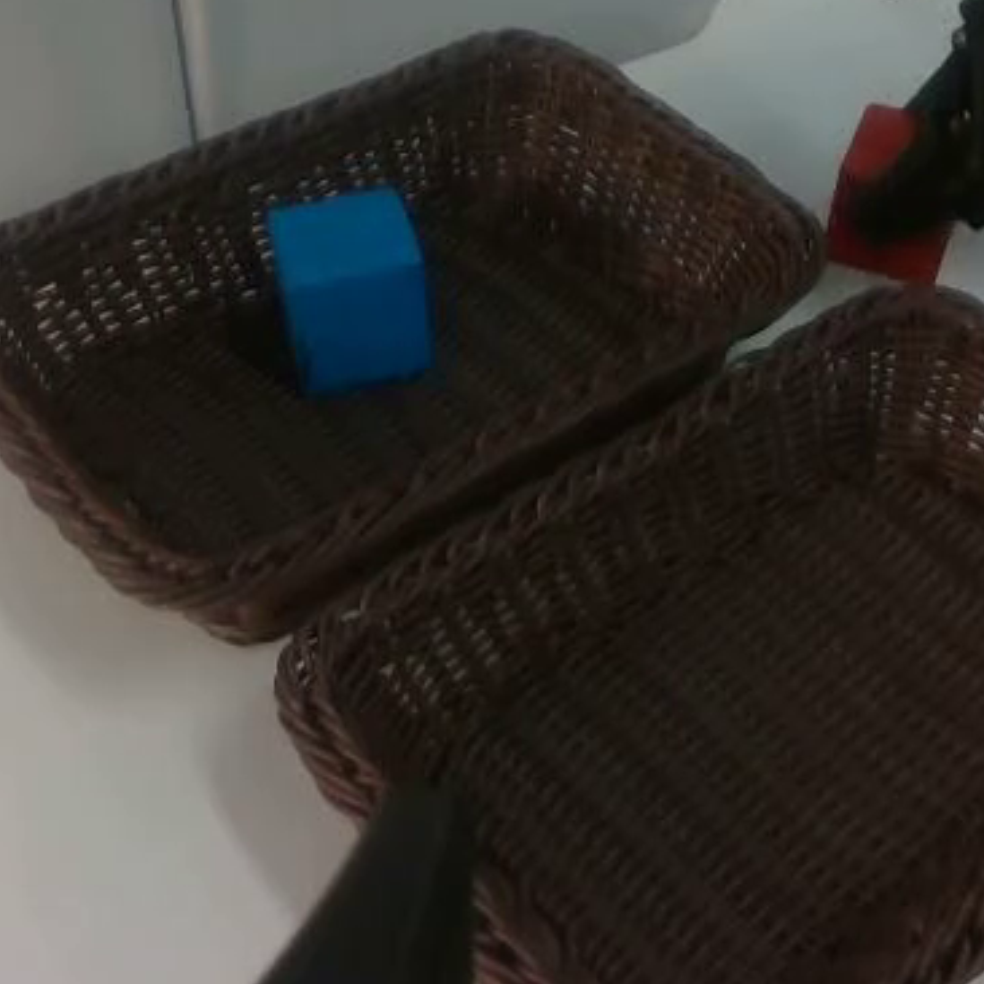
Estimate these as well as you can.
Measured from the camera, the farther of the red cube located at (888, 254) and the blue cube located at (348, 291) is the red cube.
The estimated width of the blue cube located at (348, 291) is 51 millimetres.
